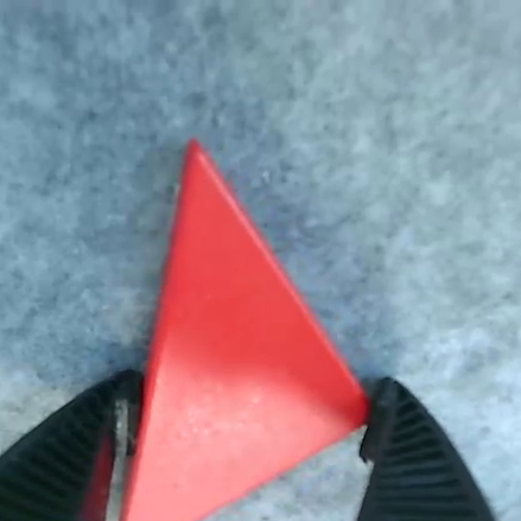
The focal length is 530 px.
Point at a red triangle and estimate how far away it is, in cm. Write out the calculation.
Pixel: (249, 394)
Edge pixels: (150, 350), (360, 387)
Apparent span = sqrt((360 - 150)**2 + (387 - 350)**2) = 213 px
Actual span ~ 4.3 cm
Depth = focal length * actual span / apparent span = 530 * 4.3 / 213 = 10.7 cm
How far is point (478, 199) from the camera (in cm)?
10.3
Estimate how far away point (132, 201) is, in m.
0.10
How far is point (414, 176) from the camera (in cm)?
10.2
